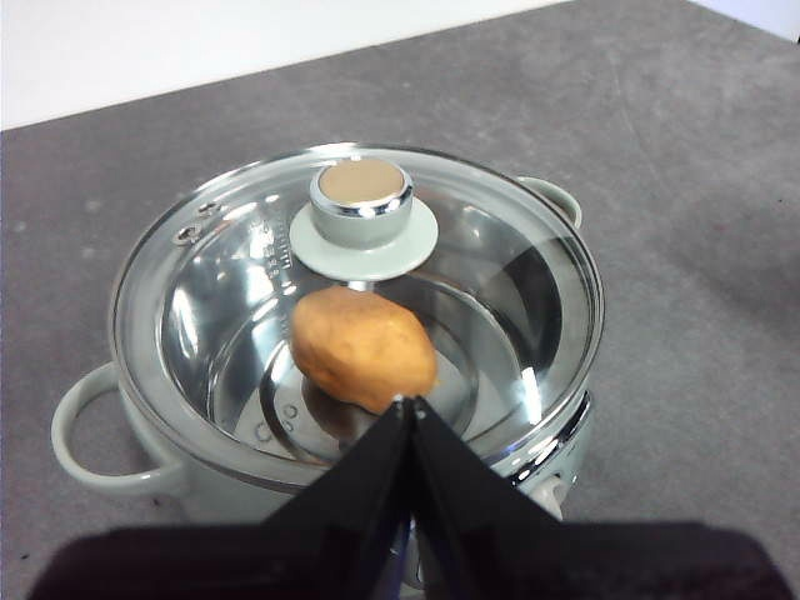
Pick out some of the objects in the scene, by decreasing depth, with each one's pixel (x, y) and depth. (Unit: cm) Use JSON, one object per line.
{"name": "glass pot lid", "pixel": [449, 168], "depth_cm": 35.7}
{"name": "white pot", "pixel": [208, 495], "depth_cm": 24.6}

